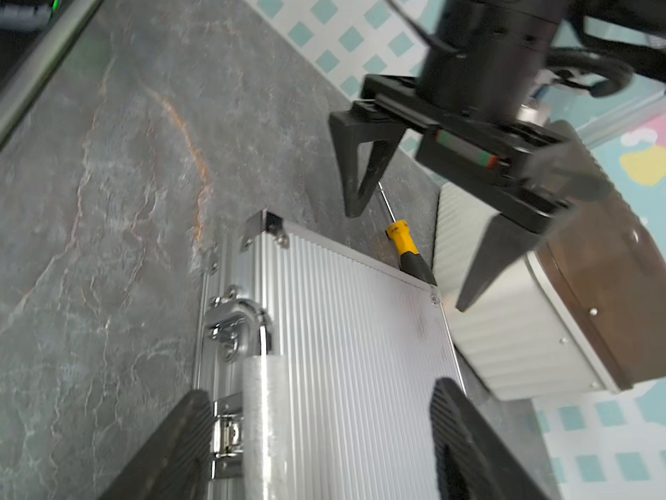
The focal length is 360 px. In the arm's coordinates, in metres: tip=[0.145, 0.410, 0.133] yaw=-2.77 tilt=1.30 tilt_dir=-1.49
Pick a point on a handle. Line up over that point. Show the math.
Handle: pixel (263, 430)
Where the gripper would land: (116, 469)
Gap right in the image ~ 0.026 m
Gap up in the image ~ 0.009 m
Image right, in the arm's axes = (cos(yaw), sin(yaw)) = (cos(-2.77), sin(-2.77)) = (-0.932, -0.363)
Image up, in the arm's axes = (-sin(yaw), cos(yaw)) = (0.363, -0.932)
Move = gap right * image right + gap up * image up = 0.026 * (-0.932, -0.363) + 0.009 * (0.363, -0.932) = (-0.021, -0.018) m
New position = tip + move = (0.145, 0.410) + (-0.021, -0.018) = (0.124, 0.392) m
Length of the move = sqrt((-0.021)**2 + (-0.018)**2) = 0.028 m
Lined up already (within 0.02 m)? 0.028 >= 0.02, so no
